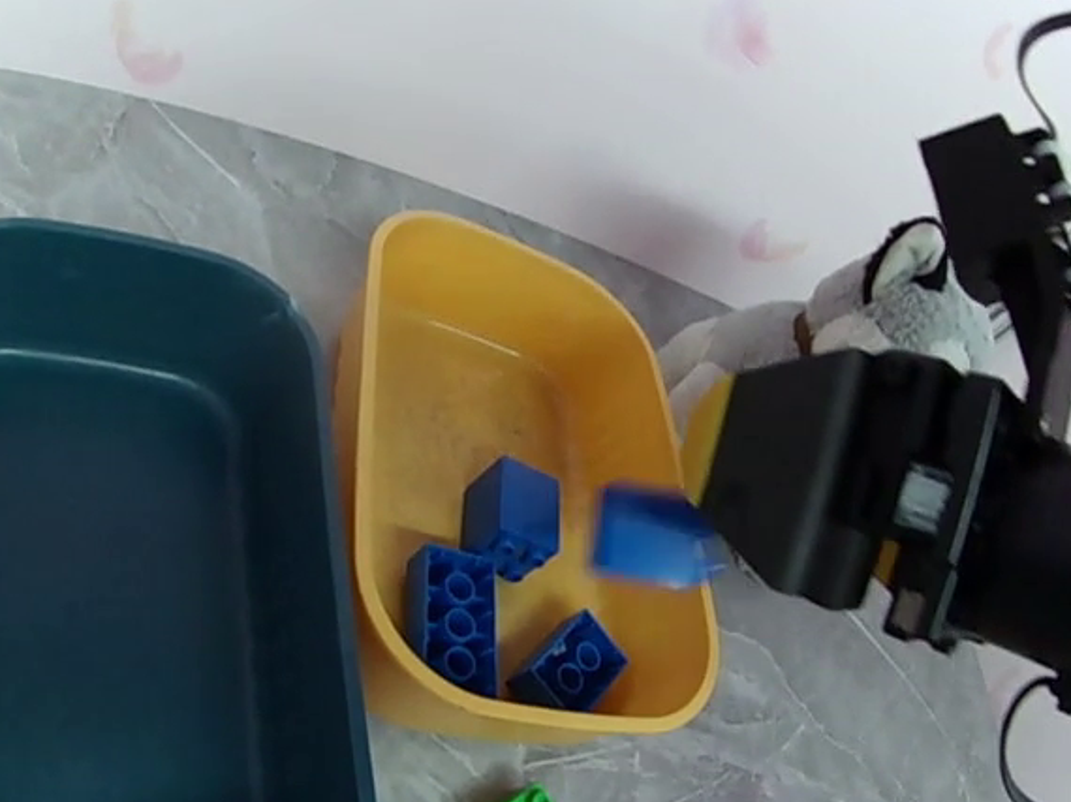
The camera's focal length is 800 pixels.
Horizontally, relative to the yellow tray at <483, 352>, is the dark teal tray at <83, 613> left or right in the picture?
left

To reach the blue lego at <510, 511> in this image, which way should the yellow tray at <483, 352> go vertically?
down

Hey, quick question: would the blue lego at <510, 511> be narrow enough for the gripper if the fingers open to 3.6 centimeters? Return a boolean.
False

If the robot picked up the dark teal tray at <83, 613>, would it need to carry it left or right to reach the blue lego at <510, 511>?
right

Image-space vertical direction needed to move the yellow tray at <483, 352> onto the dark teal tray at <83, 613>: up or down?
down

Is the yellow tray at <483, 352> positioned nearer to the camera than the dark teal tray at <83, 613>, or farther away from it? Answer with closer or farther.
farther

